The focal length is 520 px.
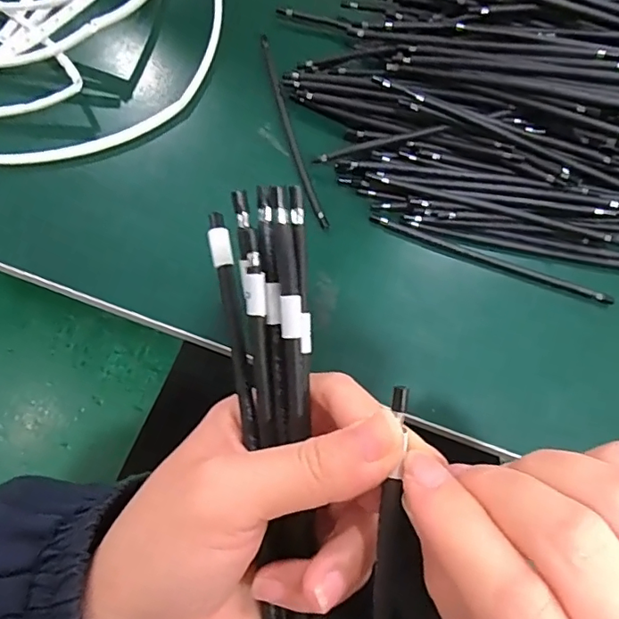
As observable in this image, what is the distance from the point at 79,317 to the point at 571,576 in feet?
3.521

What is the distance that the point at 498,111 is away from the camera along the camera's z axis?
1.063 feet

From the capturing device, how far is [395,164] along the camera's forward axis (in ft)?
1.105

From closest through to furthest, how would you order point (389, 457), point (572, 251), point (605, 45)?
1. point (389, 457)
2. point (605, 45)
3. point (572, 251)

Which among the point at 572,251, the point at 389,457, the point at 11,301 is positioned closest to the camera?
the point at 389,457

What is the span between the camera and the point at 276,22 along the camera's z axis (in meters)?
0.388

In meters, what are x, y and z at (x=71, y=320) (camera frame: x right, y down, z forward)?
(-0.479, 0.022, 1.051)

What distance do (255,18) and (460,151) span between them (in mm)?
190

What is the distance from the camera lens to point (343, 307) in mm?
325

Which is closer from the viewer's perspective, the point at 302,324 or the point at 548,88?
the point at 302,324

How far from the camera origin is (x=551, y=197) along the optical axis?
328mm

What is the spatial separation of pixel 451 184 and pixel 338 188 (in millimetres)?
74

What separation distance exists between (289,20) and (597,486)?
0.376m

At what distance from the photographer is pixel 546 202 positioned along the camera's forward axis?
330 mm

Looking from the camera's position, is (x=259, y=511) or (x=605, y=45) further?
(x=605, y=45)

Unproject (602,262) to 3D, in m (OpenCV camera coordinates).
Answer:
(0.192, -0.031, 0.342)

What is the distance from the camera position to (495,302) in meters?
0.331

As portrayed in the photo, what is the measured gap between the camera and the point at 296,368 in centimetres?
17.1

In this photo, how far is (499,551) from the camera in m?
0.126

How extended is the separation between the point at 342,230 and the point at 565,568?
0.253 m

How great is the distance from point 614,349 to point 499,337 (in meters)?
0.072

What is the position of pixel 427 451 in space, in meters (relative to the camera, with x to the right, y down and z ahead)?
(0.036, 0.043, 0.159)

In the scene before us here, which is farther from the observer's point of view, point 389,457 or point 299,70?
point 299,70
